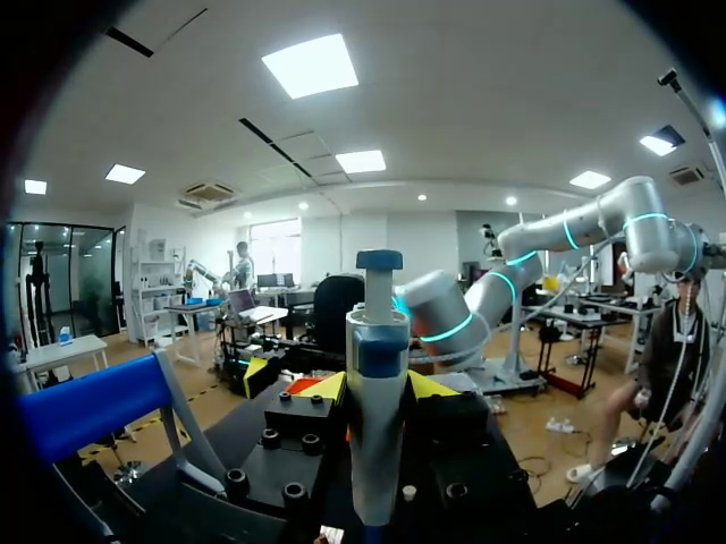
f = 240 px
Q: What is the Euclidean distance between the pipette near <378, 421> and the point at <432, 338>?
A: It's about 1.0ft.
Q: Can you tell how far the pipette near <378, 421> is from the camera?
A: Roughly 0.3ft from the viewpoint.
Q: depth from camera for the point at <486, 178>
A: Roughly 11.1ft.
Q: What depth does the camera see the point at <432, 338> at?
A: Looks like 1.2ft.
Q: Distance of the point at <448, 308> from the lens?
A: Close to 1.2ft.
